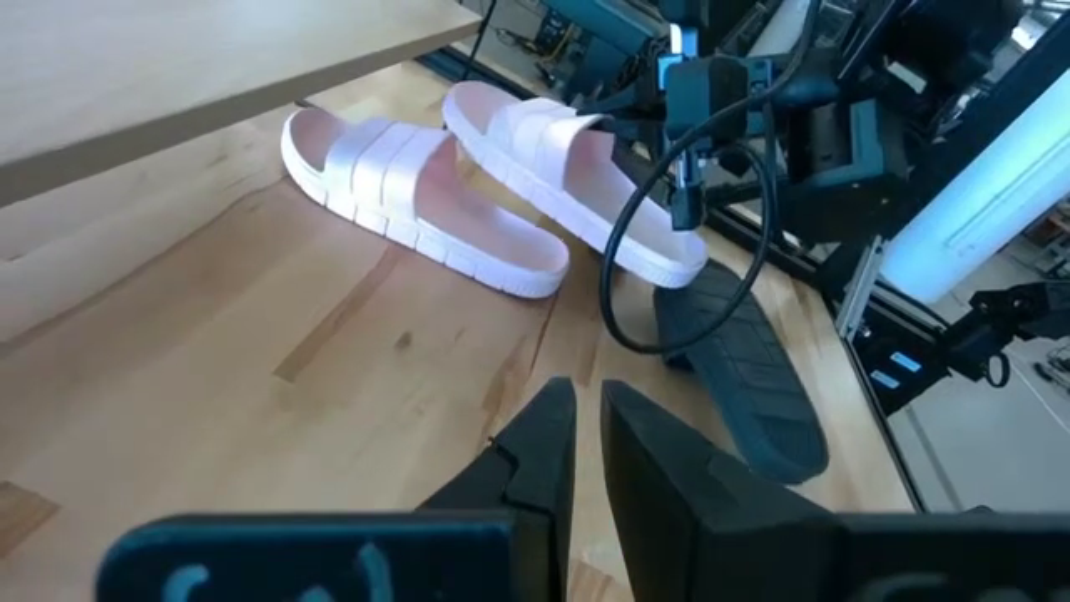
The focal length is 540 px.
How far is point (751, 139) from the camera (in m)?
0.35
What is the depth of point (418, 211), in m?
0.40
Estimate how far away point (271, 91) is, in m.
0.20
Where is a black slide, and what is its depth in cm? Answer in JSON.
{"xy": [741, 365], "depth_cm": 40.3}
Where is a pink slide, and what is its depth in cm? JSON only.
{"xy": [373, 168], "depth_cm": 38.5}
